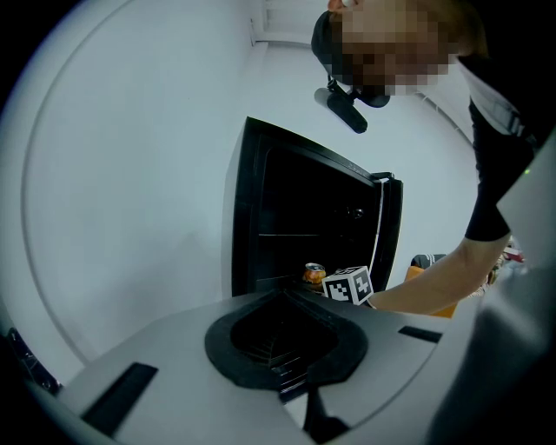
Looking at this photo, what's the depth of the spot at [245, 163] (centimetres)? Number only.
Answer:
15.1
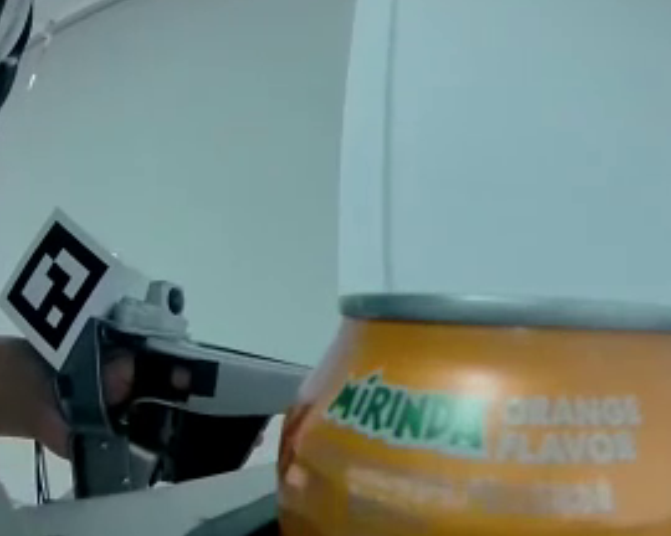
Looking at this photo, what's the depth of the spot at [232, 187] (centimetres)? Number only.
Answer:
117.3
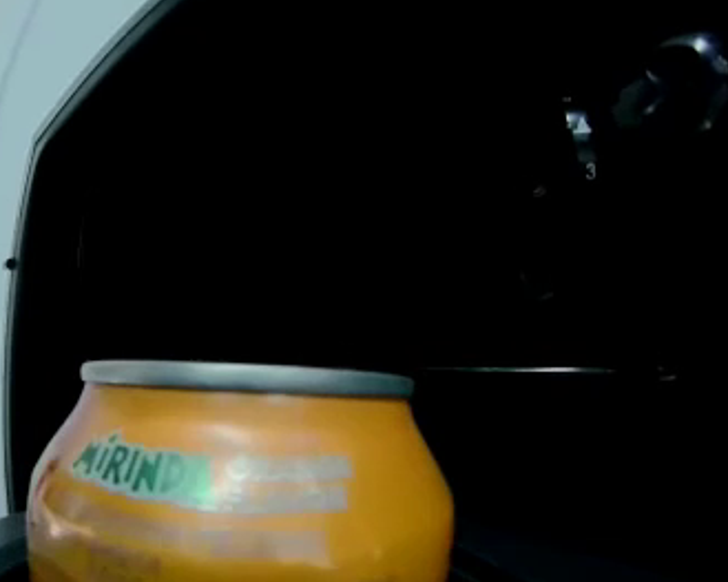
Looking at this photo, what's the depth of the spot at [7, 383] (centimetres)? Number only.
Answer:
11.6
